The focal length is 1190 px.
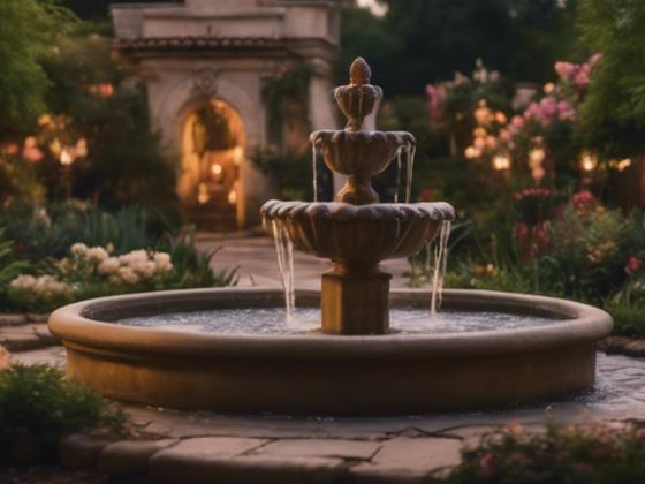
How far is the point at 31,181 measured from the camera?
70.0 feet

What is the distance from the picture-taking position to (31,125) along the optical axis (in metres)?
20.2

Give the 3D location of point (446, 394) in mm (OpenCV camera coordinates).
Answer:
(728, 899, 7018)

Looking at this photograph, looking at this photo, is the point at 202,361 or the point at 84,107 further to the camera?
the point at 84,107

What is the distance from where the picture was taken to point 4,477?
231 inches

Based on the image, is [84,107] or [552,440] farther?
[84,107]

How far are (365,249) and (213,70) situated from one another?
21.0 m

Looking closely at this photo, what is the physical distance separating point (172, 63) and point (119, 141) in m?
3.65

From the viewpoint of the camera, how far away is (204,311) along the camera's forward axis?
32.9 feet

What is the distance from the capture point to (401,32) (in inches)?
1526

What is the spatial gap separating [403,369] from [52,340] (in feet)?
15.6

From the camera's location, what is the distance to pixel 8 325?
11433 mm

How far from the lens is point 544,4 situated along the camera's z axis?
1567 inches

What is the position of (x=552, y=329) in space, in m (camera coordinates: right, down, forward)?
(1.42, 0.54, 7.39)

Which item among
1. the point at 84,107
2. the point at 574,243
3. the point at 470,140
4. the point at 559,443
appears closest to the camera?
the point at 559,443

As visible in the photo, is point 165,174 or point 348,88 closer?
point 348,88

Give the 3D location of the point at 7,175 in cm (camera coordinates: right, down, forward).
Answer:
(-560, -118, 2089)

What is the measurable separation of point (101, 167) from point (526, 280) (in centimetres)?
1435

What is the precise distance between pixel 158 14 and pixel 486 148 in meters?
9.99

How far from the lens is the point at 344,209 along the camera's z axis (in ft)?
25.3

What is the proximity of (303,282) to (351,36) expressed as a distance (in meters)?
24.9

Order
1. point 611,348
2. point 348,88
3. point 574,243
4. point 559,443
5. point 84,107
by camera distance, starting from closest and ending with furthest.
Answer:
point 559,443
point 348,88
point 611,348
point 574,243
point 84,107

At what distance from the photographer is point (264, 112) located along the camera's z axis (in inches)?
1120
